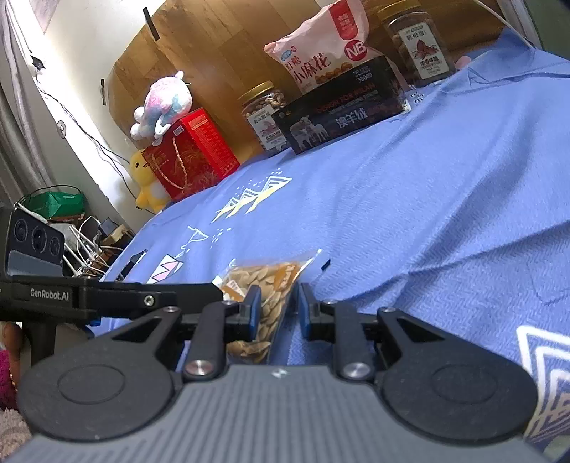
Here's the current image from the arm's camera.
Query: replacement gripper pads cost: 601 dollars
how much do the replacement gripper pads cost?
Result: 601 dollars
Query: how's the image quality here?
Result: bright and mostly clear, with strong fisheye distortion
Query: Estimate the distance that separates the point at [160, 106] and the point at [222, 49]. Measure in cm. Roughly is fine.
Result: 21 cm
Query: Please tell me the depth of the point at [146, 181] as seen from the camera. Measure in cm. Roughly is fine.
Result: 74 cm
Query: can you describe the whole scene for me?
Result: it's a wide, curved view of a table covered in a blue cloth with white patterns, with a black gripper along the bottom and a small packet by its jaws. along the far side there are a couple of jars, a black box, a red and white bag, a red box and a pastel plush toy. some cables and a green item are off to the left.
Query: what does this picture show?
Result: a black gripper is down at a blue-covered table with a small shiny brown and white packet by its jaws, and jars, boxes and a plush toy sit further back.
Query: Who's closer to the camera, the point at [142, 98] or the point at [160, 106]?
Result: the point at [160, 106]
